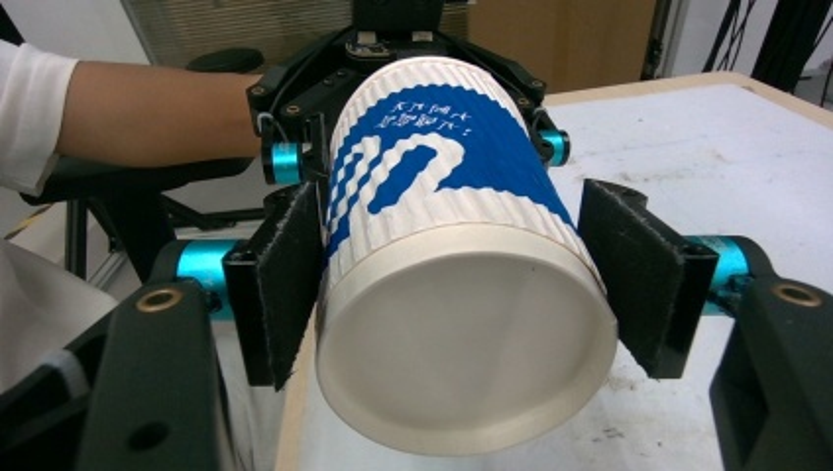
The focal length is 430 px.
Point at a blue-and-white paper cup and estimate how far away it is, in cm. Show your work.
Position in the image: (466, 322)
Opposite edges: (328, 250), (593, 264)
Size in the image = sqrt((593 - 328)**2 + (264 - 250)**2) = 265 px
Physical size ~ 4.9 cm
Distance from the camera = focal length * physical size / size in the image = 430 * 4.9 / 265 = 8.0 cm
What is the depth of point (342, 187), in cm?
9.2
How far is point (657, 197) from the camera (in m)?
0.367
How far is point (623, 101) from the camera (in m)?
0.532
